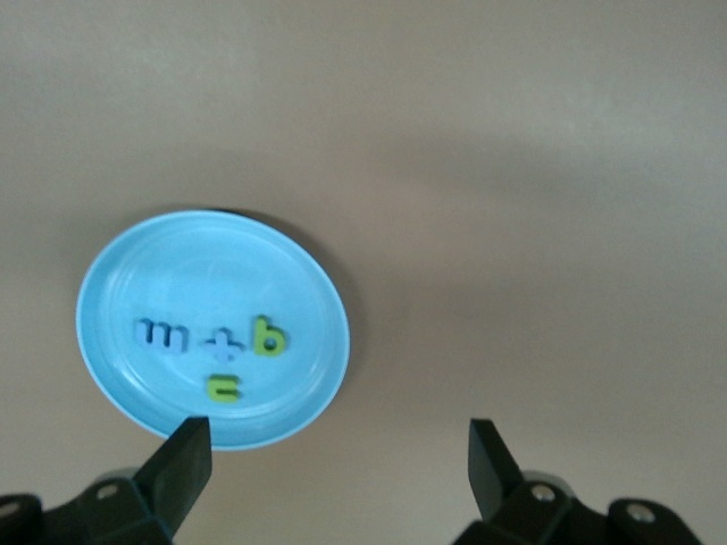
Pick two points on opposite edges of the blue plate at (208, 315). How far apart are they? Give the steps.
True size ≈ 19.7 cm
Edges: (80, 295), (346, 362)
Apparent size = √((346 − 80)² + (362 − 295)²) = 274 px
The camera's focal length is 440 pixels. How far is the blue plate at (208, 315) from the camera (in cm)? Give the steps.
Depth = focal length × true size ÷ apparent size = 440 × 19.7 ÷ 274 = 31.6 cm
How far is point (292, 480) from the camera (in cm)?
41.5
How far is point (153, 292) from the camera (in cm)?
33.4
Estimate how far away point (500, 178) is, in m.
0.33
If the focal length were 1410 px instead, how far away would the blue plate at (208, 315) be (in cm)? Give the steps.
Depth = focal length × true size ÷ apparent size = 1410 × 19.7 ÷ 274 = 101.4 cm
